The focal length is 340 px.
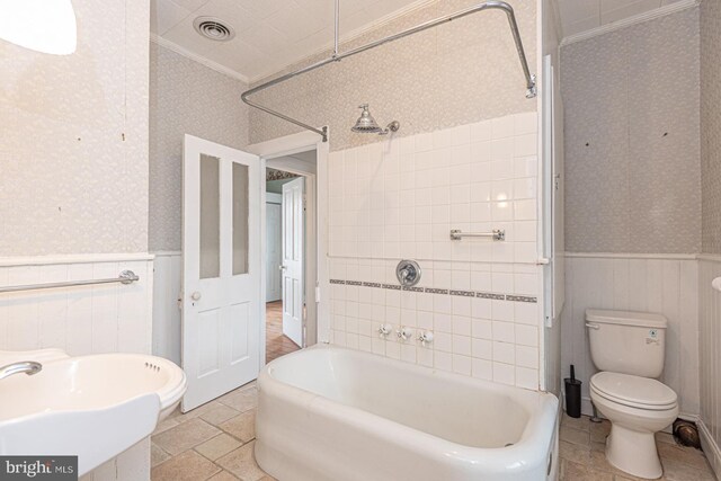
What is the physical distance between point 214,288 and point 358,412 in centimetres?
172

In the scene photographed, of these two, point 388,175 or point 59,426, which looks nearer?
point 59,426

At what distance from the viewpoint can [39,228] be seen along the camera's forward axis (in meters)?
1.30

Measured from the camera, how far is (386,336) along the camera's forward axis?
2275mm

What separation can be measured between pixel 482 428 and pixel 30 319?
2041 millimetres

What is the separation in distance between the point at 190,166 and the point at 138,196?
1084 mm

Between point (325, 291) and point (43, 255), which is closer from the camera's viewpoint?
point (43, 255)

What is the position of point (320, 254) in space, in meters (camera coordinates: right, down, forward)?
(-0.31, 0.10, 2.64)

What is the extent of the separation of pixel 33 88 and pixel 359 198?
1686 mm

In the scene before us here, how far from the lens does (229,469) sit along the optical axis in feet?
6.12

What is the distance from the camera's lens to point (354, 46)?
2.55 meters

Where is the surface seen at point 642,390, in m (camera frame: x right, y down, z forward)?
(1.54, 0.82, 1.87)

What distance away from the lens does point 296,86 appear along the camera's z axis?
283cm

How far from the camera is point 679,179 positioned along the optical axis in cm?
220

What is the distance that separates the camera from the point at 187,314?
2533 millimetres

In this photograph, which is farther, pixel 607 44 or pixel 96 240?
pixel 607 44

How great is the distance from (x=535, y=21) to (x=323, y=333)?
233 centimetres

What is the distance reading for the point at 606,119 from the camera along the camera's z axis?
2404mm

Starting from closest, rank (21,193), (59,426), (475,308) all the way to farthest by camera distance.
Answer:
1. (59,426)
2. (21,193)
3. (475,308)

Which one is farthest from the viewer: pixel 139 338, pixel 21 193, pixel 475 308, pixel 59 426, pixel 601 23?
pixel 601 23

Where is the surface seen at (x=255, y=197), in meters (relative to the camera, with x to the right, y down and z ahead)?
(-0.94, -0.38, 3.07)

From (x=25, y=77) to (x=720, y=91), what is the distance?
321cm

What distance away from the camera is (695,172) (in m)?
2.16
